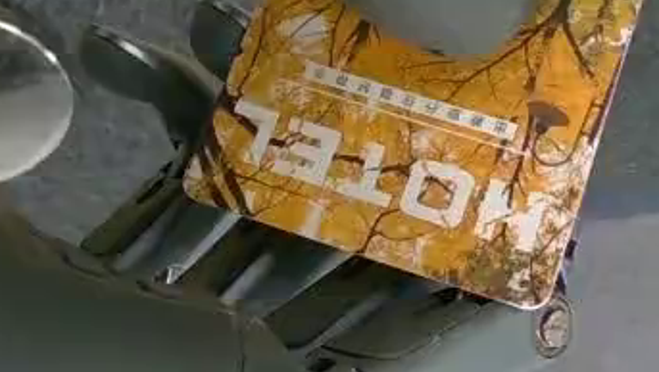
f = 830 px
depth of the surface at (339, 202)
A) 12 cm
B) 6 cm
A) 12 cm
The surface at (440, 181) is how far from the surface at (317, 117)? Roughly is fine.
2 cm.
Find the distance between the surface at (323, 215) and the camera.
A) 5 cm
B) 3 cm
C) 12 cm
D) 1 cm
C) 12 cm
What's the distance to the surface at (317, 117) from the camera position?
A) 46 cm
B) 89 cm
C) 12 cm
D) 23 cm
C) 12 cm
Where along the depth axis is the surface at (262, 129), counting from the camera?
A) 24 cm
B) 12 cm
B) 12 cm
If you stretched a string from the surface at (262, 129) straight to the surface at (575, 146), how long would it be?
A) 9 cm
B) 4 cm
B) 4 cm
